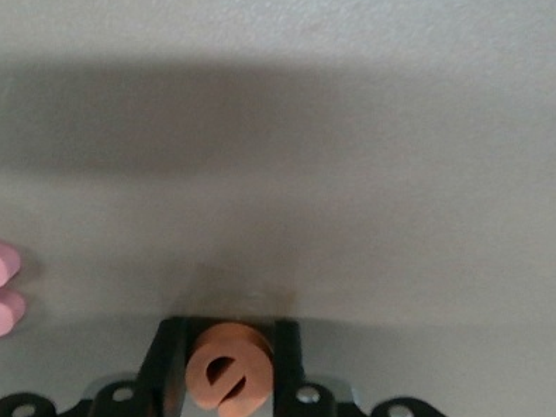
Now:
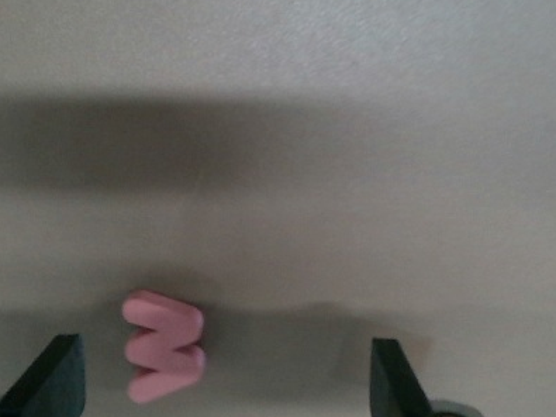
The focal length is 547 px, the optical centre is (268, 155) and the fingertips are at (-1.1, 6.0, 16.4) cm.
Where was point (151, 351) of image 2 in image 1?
out of view
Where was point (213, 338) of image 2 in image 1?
[37, 286]
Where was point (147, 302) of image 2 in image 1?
out of view
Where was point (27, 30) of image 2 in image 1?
out of view
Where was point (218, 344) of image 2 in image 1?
[44, 294]
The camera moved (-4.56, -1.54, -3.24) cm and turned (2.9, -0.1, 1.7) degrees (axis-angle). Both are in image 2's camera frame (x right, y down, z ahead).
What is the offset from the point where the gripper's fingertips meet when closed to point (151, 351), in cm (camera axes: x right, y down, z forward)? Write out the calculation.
Match in image 1: out of view, so can't triangulate
Depth ≈ 17.5 cm
Right of the camera = (x − centre x) × depth / focal length = (151 − 268) × 17.5 / 547 = -3.7 cm
Down from the camera = (y − centre y) × depth / focal length = (351 − 155) × 17.5 / 547 = 6.3 cm
From the fingertips = (right, down, depth) − fingertips = (-3.7, 6.3, 17.5) − (-1.1, 6.0, 16.4) = (-2.6, 0.3, 1.1) cm
Between the fingers? maybe
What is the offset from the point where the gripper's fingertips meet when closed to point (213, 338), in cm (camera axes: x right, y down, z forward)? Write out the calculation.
Match in image 1: (37, 286)
Lens distortion: small
Without the rotation = (37, 286) rotated by (-2.9, 0.1, -1.7) degrees = (39, 322)
Parallax in x = 39 − 213 = -174 px
Pixels from centre = 39 − 268 = -229 px
Depth = (focal length × move right − pixels from centre × move ahead) / parallax = (547 × (-4.56) − (-229) × (-3.24)) / (-174) = (-2494.32 − 741.96) / (-174) = -3236.28 / (-174) = 18.6 cm
Right of the camera = (x − centre x) × depth / focal length = (213 − 268) × 18.6 / 547 = -1.9 cm
Down from the camera = (y − centre y) × depth / focal length = (338 − 155) × 18.6 / 547 = 6.2 cm
From the fingertips = (right, down, depth) − fingertips = (-1.9, 6.2, 18.6) − (-1.1, 6.0, 16.4) = (-0.8, 0.2, 2.2) cm
Between the fingers? no
